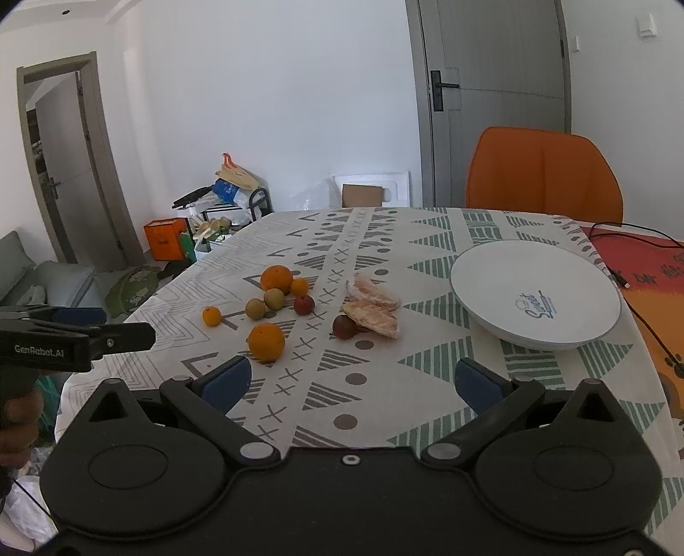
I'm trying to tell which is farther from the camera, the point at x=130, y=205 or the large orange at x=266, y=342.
Probably the point at x=130, y=205.
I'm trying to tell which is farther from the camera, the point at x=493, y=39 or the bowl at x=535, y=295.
Probably the point at x=493, y=39.
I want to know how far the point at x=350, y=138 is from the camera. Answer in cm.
Roughly 174 cm from the viewpoint.
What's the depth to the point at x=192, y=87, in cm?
Maybe 174 cm.
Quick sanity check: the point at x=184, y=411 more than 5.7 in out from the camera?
no
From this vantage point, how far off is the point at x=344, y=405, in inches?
I'd estimate 10 in.
